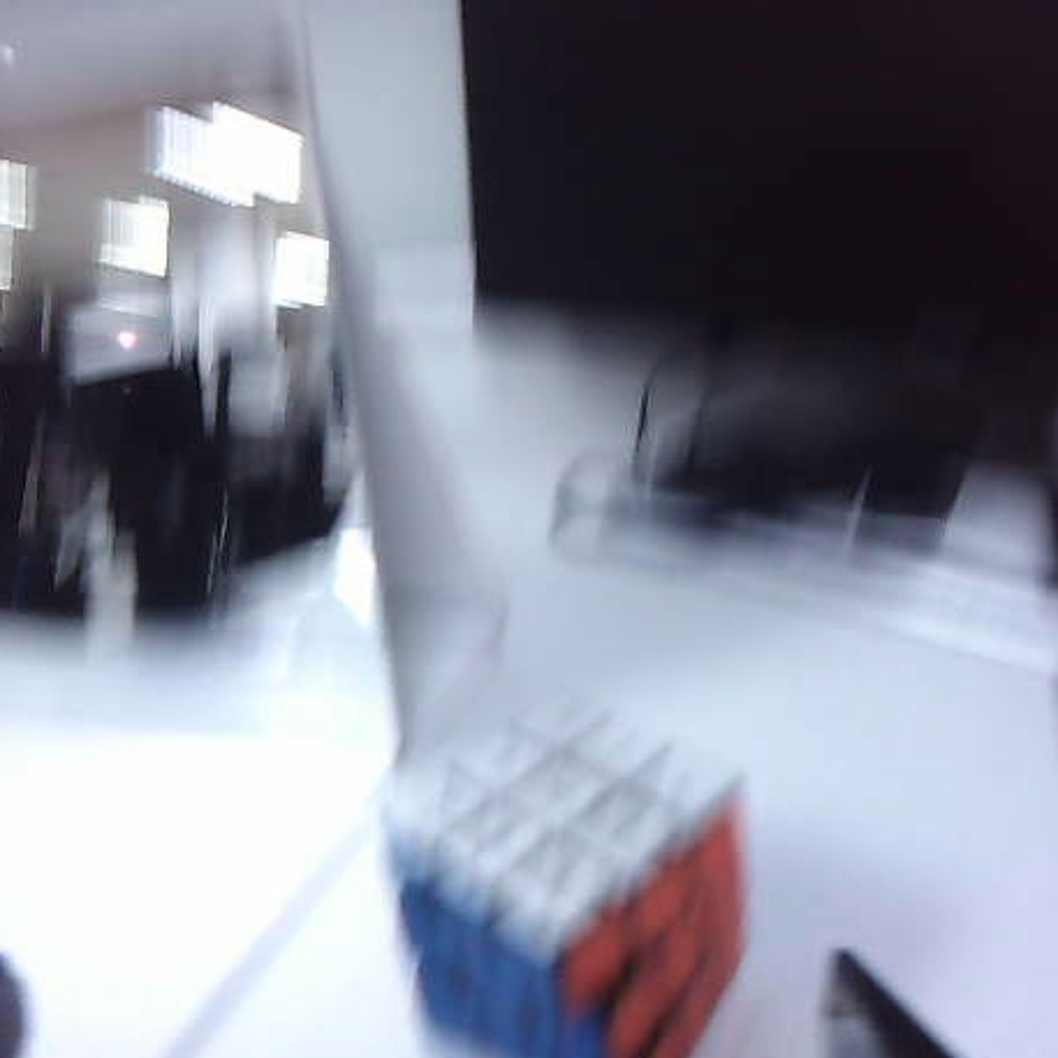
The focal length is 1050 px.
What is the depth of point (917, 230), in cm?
41.4
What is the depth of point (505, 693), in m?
0.374
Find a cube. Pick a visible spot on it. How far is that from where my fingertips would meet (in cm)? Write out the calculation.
Where the fingertips would meet: at (424, 962), depth ≈ 9.6 cm
Cube: at (563, 855), depth ≈ 20.8 cm
Forward = object depth - fingertip depth = 20.8 - 9.6 = 11.2 cm
Right of the fingertips ≈ 1.7 cm
Down from the fingertips ≈ 2.3 cm
Straight-line distance = √(forward² + right² + down²) = √(11.2² + 1.7² + 2.3²) = 11.6 cm
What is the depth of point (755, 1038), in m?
0.230
